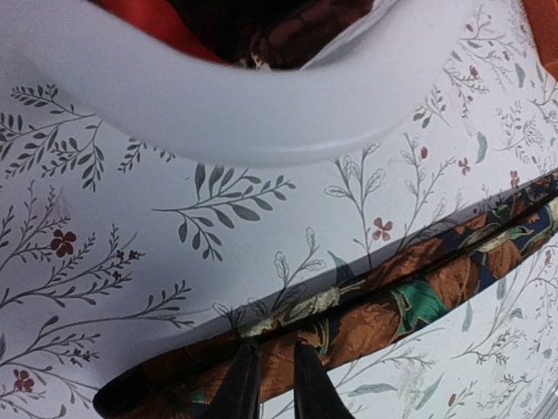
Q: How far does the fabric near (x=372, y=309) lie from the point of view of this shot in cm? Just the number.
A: 13.3
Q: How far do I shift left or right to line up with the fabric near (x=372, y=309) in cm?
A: right 4.6
